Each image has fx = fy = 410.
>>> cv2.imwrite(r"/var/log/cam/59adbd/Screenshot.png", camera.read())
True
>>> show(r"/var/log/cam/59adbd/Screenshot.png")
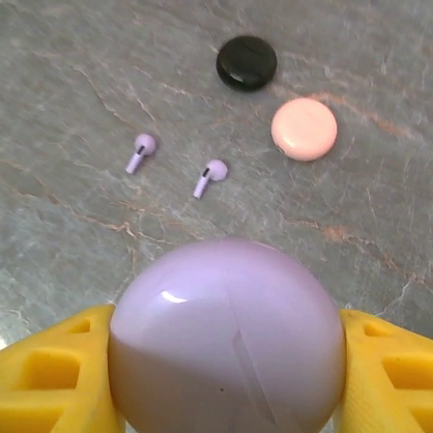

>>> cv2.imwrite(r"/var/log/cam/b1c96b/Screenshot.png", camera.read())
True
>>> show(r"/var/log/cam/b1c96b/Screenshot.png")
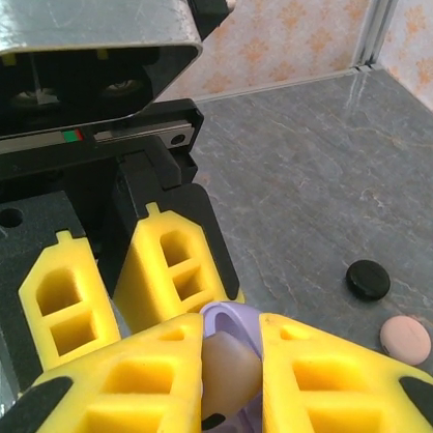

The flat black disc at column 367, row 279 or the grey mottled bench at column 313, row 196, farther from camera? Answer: grey mottled bench
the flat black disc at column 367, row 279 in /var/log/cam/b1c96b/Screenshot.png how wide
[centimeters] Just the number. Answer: 4.8
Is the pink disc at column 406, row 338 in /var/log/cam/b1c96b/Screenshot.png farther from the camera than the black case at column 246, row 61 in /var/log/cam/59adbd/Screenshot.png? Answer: Yes.
